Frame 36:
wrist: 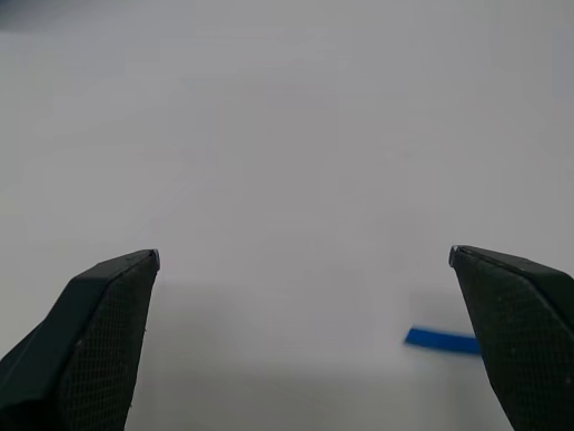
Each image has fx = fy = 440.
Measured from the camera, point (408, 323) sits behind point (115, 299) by 5 centimetres.
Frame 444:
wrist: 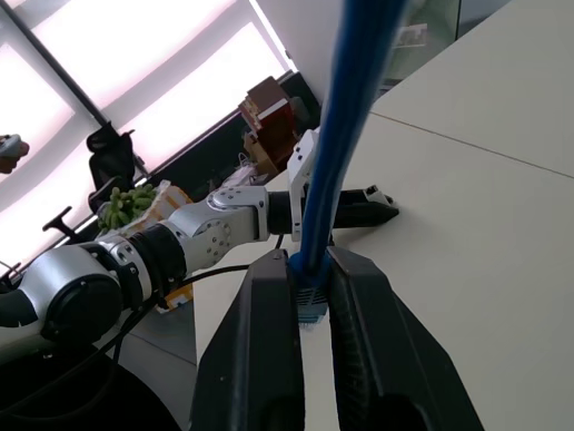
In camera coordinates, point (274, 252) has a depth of 9 centimetres.
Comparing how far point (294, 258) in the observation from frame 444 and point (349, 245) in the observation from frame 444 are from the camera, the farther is point (349, 245) in the observation from frame 444.
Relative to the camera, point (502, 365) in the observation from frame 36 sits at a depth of 8 centimetres.
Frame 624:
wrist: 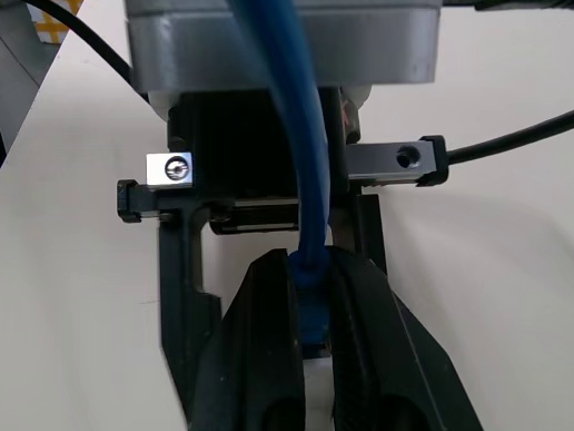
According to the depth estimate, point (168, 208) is 11 centimetres from the camera.
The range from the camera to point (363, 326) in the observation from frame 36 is 12 centimetres.
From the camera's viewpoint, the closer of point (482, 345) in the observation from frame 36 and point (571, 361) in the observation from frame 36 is point (571, 361) in the observation from frame 36.
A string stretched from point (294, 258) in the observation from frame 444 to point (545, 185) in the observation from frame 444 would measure 38 centimetres.
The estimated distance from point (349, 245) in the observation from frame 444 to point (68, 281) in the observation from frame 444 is 29 centimetres.
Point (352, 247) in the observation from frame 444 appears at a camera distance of 48 centimetres.
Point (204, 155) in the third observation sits 11 centimetres from the camera.
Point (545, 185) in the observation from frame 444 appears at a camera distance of 39 centimetres.
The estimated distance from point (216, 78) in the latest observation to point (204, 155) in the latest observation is 4 centimetres.
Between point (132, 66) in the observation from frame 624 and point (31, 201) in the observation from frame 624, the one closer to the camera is point (132, 66) in the observation from frame 624.
